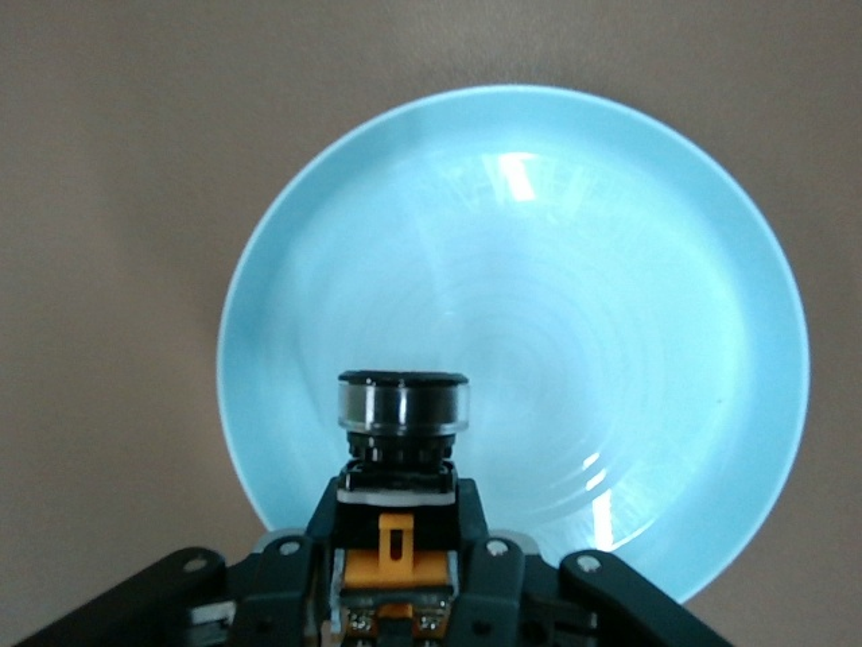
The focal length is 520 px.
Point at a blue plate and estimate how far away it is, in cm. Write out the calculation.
Location: (531, 241)
Edges: (235, 276), (807, 377)
Span in the image = √((807 − 235)² + (377 − 276)²) = 581 px
Physical span ≈ 18.2 cm
Distance = focal length × physical span ÷ span in the image = 520 × 18.2 ÷ 581 = 16.3 cm
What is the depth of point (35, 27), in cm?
17.8
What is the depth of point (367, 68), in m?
0.17
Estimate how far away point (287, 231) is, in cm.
17.1
